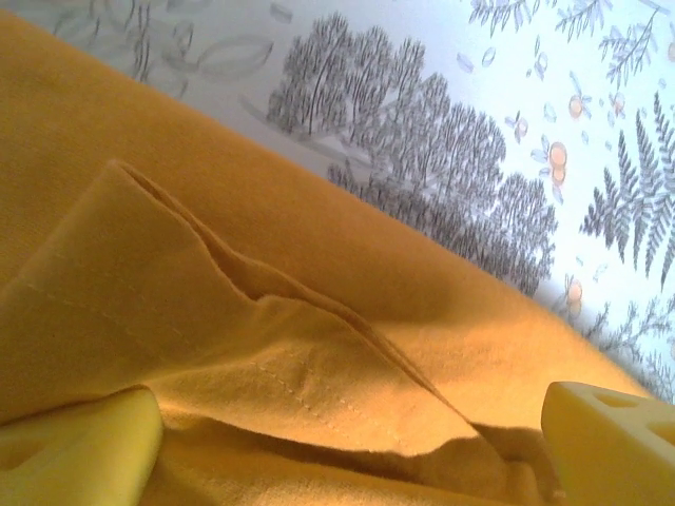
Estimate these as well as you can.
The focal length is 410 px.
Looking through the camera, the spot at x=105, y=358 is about 0.08 m away.
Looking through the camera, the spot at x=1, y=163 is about 0.08 m away.
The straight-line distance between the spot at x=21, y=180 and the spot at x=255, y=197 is 0.05 m.
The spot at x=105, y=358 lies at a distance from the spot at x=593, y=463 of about 0.09 m.
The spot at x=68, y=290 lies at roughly 0.08 m from the camera.
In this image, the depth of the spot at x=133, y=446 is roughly 0.08 m.
